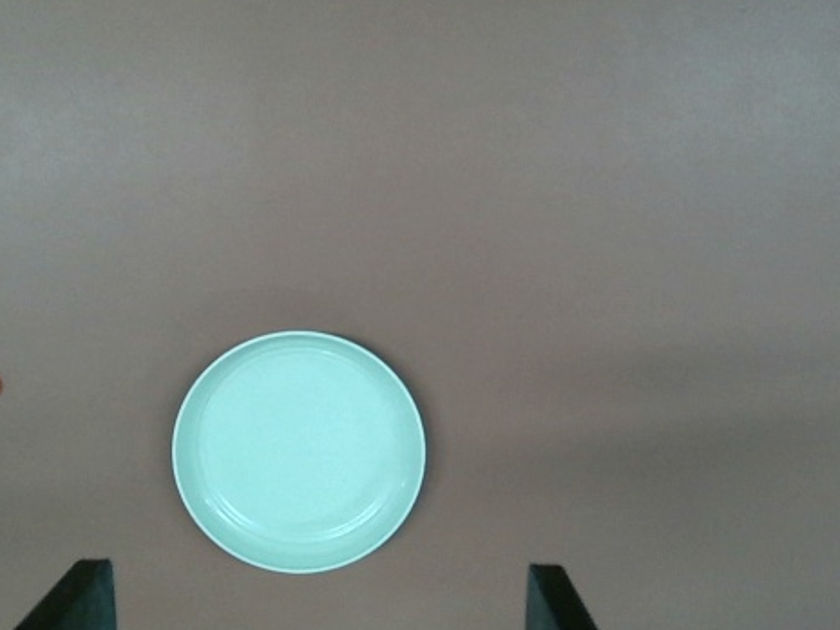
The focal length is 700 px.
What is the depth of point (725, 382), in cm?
57.2
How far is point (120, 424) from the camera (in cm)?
57.2
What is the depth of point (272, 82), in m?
0.532
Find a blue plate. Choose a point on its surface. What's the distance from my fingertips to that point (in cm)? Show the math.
Where the fingertips would meet: pixel (327, 580), depth ≈ 16.4 cm
Blue plate: pixel (299, 440), depth ≈ 56.9 cm
Ahead = object depth − fingertip depth = 56.9 − 16.4 = 40.5 cm
Right of the fingertips ≈ -4.9 cm
Down from the fingertips ≈ 3.4 cm
Total distance = √(ahead² + right² + down²) = √(40.5² + (-4.9)² + 3.4²) = 40.9 cm
